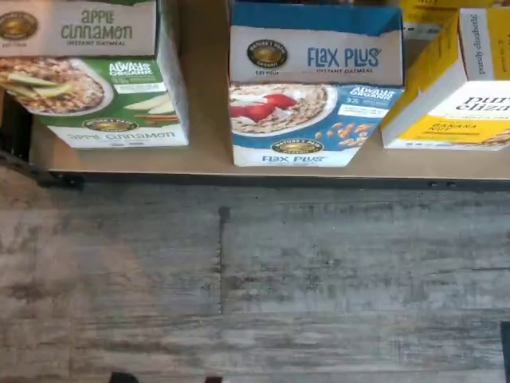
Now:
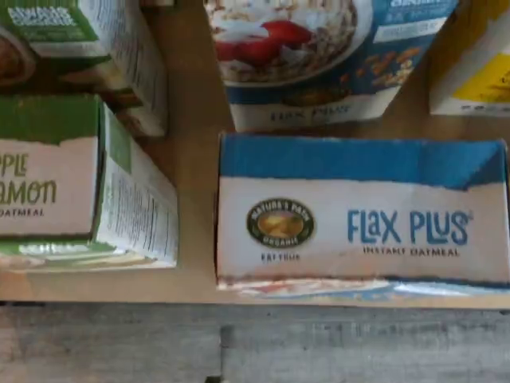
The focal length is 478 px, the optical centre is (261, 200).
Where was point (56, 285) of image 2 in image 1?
[98, 159]
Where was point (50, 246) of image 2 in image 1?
[128, 64]
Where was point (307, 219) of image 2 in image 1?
[283, 52]
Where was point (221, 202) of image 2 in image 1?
[232, 40]
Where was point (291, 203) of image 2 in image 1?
[273, 42]
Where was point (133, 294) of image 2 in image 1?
[156, 166]
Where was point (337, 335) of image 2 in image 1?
[309, 213]
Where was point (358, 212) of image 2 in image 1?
[314, 49]
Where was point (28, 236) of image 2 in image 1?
[116, 56]
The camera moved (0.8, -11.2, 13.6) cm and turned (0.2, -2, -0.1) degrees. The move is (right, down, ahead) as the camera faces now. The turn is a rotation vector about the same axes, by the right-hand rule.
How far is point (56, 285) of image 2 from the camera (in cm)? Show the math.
In image 1: (98, 159)
Lens distortion: small
With the camera's turn undone = (98, 159) rotated by (-0.2, 2, 0.1) degrees = (117, 161)
Parallax in y = 161 − 285 = -124 px
Pixels from centre = 161 − 200 = -39 px
Depth = (focal length × move down − pixels from centre × move ahead) ÷ parallax = (478 × (-11.2) − (-39) × 13.6) ÷ (-124) = (-5353.6 − (-530.4)) ÷ (-124) = -4823.2 ÷ (-124) = 38.9 cm
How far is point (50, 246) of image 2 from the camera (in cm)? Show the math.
In image 1: (128, 64)
Lens distortion: small
With the camera's turn undone = (128, 64) rotated by (-0.2, 2, 0.1) degrees = (146, 67)
Parallax in y = 67 − 246 = -179 px
Pixels from centre = 67 − 200 = -133 px
Depth = (focal length × move down − pixels from centre × move ahead) ÷ parallax = (478 × (-11.2) − (-133) × 13.6) ÷ (-179) = (-5353.6 − (-1808.8)) ÷ (-179) = -3544.8 ÷ (-179) = 19.8 cm
